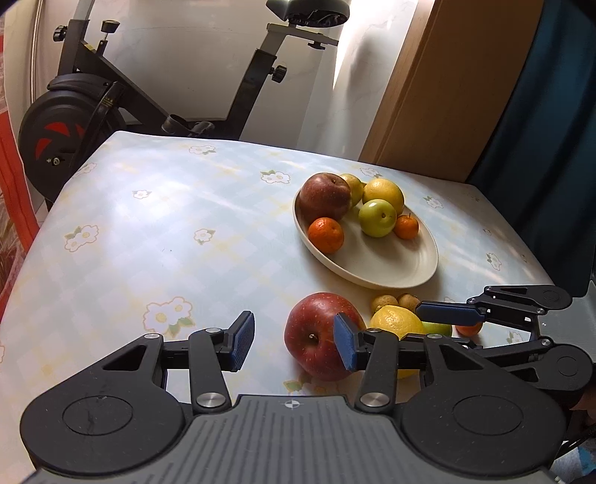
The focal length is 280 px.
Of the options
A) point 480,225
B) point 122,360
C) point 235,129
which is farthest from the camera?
point 235,129

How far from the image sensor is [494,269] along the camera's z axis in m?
0.384

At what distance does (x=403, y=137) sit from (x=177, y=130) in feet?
1.626

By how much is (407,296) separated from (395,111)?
1.341 ft

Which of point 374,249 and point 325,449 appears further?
point 374,249

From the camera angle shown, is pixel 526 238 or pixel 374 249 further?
pixel 526 238

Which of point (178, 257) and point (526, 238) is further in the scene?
point (526, 238)

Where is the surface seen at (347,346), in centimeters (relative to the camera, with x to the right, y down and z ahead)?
(2.4, 4.1, 11.6)

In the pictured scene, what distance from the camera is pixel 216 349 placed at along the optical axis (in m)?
0.096

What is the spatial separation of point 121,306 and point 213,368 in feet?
0.607

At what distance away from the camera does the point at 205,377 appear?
0.227ft

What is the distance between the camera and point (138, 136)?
421 millimetres

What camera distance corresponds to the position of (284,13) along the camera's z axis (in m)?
0.481

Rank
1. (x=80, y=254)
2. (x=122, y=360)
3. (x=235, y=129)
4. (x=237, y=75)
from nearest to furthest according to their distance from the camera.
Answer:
(x=122, y=360), (x=80, y=254), (x=235, y=129), (x=237, y=75)

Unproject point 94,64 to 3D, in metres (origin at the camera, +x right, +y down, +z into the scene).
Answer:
(-0.553, -0.524, 0.488)

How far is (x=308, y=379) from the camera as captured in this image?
209 millimetres

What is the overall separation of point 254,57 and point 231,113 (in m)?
0.181

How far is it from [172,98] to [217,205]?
83.6 centimetres

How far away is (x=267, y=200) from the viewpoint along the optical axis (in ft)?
1.176

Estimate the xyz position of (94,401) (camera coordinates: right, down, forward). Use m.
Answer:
(-0.049, 0.037, 0.048)

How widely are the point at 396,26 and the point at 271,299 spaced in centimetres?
63.0

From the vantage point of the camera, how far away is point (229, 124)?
0.743 metres

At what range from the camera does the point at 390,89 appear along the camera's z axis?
0.485m
